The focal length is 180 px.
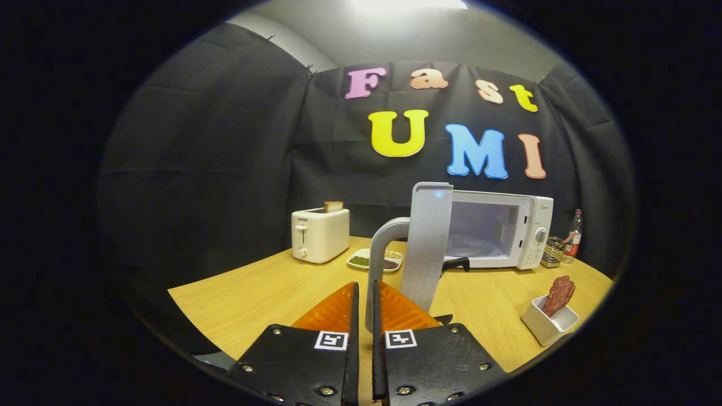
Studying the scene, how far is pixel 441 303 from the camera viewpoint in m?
0.30

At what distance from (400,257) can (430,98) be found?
37.74 inches

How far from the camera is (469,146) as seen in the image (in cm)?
75.7

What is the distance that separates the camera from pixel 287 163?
0.95 meters

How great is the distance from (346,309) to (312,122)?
1144mm

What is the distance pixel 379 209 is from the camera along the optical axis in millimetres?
893

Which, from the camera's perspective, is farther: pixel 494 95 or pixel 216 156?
pixel 494 95

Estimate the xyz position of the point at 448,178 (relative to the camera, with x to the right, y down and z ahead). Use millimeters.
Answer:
(388, -173, 801)

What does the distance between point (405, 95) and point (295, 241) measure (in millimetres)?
1030

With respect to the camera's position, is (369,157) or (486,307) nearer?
(486,307)

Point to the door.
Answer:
[430, 242]

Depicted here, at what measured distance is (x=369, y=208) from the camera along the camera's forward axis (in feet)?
2.97

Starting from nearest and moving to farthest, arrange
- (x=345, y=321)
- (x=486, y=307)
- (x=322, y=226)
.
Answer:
(x=345, y=321), (x=486, y=307), (x=322, y=226)

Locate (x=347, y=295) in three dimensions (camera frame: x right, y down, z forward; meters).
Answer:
(-0.013, 0.068, 0.117)

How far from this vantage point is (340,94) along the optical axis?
95.2 cm

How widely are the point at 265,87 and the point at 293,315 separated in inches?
45.66

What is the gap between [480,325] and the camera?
20.6 centimetres

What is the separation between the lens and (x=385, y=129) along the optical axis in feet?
2.90
